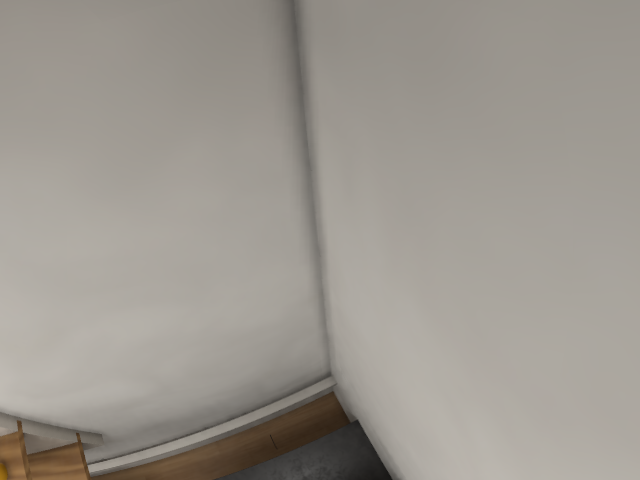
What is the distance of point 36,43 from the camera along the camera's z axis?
0.533 ft

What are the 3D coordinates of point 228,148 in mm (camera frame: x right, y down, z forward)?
(-108, -108, 362)

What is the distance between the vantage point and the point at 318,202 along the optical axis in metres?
0.488

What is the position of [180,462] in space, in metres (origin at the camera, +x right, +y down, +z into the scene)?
(-1.122, 1.789, 1.994)

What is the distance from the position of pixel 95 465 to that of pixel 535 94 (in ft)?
7.799

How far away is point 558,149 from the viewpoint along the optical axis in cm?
10.4

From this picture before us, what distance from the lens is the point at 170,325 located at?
0.588 metres

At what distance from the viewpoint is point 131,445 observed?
127.6cm

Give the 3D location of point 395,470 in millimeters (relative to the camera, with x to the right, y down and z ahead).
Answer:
(295, 902, 1015)

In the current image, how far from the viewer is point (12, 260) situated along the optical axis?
0.292 metres

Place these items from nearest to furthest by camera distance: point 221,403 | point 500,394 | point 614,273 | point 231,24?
point 614,273 → point 500,394 → point 231,24 → point 221,403

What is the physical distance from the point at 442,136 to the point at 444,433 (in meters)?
0.386

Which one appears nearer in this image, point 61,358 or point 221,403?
point 61,358

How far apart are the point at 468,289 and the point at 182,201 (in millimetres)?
342

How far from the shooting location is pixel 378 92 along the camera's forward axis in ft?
0.695

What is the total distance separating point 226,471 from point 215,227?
2.427m

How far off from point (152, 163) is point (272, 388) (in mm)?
1300

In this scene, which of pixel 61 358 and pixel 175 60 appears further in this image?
pixel 61 358

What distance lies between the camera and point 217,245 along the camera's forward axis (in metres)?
0.482

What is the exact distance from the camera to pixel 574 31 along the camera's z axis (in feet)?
0.233

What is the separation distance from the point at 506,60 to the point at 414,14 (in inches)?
2.50

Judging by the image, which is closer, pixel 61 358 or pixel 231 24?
pixel 231 24

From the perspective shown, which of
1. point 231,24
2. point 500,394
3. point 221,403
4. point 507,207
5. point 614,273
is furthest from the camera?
point 221,403
